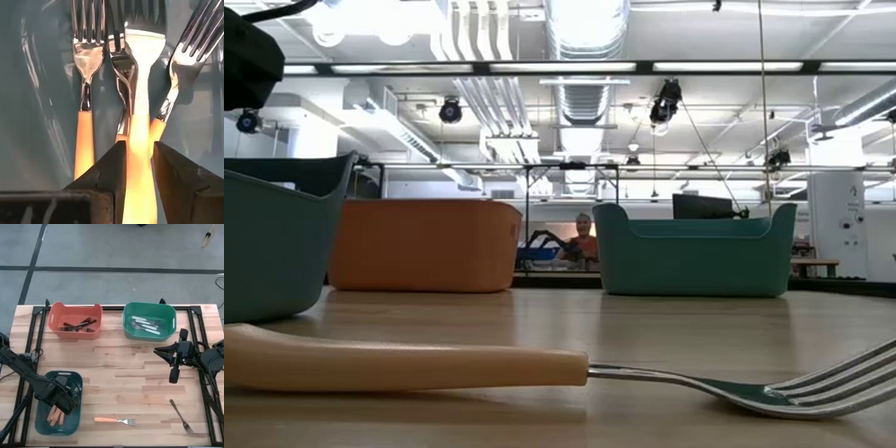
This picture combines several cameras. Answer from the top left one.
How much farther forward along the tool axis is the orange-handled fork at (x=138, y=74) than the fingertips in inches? 0.7 inches
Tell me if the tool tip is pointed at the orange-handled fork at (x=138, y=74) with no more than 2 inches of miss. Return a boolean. True
